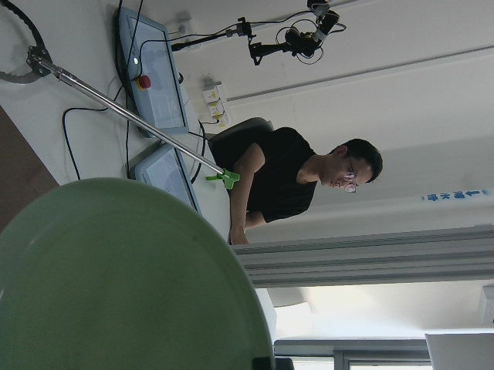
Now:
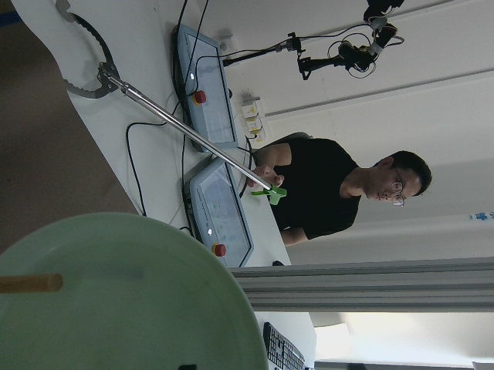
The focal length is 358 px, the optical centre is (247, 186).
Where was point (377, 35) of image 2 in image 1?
[320, 22]
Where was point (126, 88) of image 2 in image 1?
[60, 72]
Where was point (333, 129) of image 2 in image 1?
[294, 113]
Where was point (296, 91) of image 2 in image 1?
[256, 76]
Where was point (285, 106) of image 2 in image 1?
[246, 91]
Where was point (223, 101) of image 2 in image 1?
[172, 86]
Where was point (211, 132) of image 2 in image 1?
[159, 117]
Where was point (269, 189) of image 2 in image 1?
[222, 173]
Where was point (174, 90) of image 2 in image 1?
[117, 74]
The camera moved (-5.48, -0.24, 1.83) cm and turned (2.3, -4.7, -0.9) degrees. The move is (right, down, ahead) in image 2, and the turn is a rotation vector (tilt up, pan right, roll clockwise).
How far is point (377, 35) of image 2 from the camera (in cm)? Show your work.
Match in image 1: (320, 22)
Lens distortion: small
Corrected for the turn = (320, 22) rotated by (-2.3, 4.7, 0.9) degrees = (352, 37)
Shift in x = 352 - 377 = -25 px
Pixels from centre = 352 - 247 = 105 px
Depth = (focal length * move right - pixels from centre * move ahead) / shift = (358 * (-5.48) - 105 * 1.83) / (-25) = (-1961.84 - 192.15) / (-25) = -2153.99 / (-25) = 86.2 cm
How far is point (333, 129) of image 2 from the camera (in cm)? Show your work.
Match in image 1: (294, 113)
Lens distortion: small
Corrected for the turn = (294, 113) rotated by (-2.3, 4.7, 0.9) degrees = (325, 128)
Shift in x = 325 - 333 = -8 px, too small to triangulate
Depth by eye ~ 248.3 cm
